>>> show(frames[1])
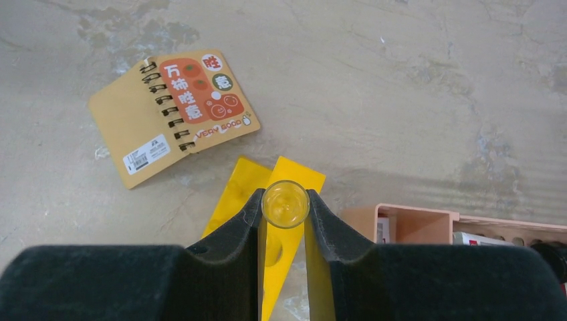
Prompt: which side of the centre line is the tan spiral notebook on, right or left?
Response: left

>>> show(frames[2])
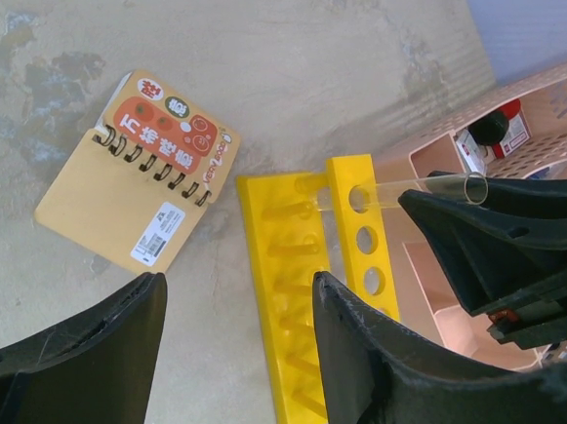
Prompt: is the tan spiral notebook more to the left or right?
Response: left

